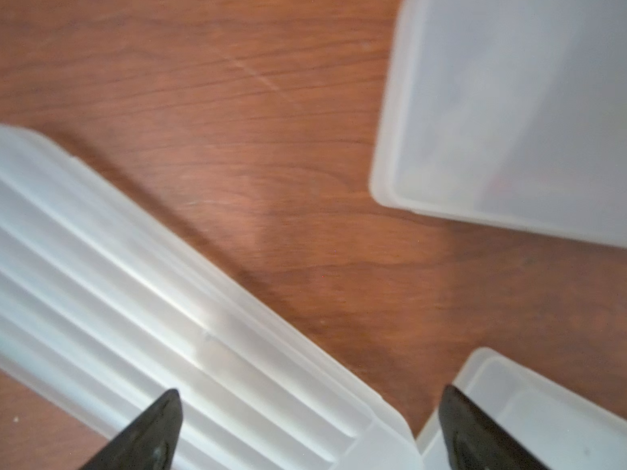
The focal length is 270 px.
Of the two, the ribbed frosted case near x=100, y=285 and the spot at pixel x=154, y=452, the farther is the ribbed frosted case near x=100, y=285.
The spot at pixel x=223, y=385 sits 11.8cm from the camera.
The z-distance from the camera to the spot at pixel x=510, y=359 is 11.9cm.
